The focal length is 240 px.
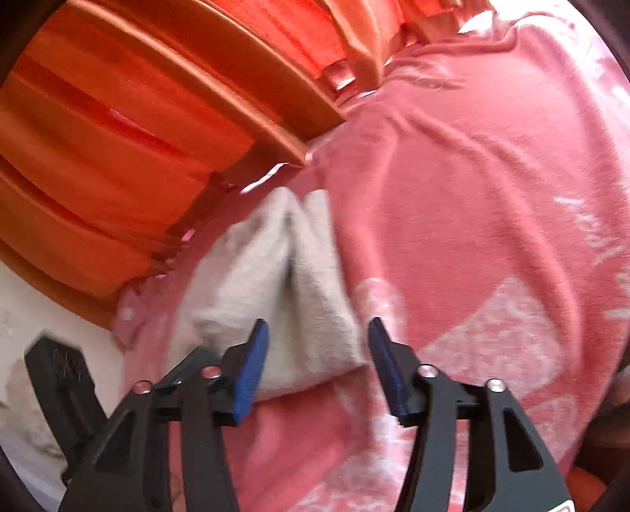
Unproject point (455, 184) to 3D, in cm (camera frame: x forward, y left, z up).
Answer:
(21.8, -15.2, 8.5)

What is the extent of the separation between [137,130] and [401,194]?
563 mm

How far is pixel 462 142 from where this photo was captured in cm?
23.2

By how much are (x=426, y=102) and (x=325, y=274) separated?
1.100 feet

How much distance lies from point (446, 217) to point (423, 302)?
0.292 feet

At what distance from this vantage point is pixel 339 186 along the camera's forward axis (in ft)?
1.061

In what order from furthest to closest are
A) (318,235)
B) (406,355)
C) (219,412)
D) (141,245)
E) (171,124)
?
(141,245)
(171,124)
(318,235)
(406,355)
(219,412)

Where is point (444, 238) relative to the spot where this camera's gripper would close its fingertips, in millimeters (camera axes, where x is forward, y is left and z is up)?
(72, -120, 60)

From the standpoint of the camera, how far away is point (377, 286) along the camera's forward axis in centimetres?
21.6

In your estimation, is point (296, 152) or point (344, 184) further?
point (296, 152)

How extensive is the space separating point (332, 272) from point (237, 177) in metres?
0.445

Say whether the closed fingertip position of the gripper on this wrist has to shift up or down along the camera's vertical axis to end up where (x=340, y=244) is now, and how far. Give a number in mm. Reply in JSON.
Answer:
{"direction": "up", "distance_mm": 57}

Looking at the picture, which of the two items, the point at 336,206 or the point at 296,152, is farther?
the point at 296,152

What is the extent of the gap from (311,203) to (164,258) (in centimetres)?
64.5

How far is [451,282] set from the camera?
0.179 meters

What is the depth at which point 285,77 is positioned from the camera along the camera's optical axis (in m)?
0.355

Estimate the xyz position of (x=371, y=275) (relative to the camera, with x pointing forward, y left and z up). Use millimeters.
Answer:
(226, -55, -11)

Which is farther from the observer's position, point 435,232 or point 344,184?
point 344,184

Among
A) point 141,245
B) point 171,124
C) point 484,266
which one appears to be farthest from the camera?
point 141,245

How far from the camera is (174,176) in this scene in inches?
20.75

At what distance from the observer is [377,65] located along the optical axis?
1.307 ft

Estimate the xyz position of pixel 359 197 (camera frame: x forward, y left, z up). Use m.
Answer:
(0.289, -0.057, 0.082)

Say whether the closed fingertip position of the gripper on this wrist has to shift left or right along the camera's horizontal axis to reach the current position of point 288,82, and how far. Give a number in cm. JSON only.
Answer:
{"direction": "left", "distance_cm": 4.8}

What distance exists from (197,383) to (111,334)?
1.051m

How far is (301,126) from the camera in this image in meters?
0.472

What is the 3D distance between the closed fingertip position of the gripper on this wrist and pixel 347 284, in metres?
0.114

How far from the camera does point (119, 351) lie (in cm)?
69.7
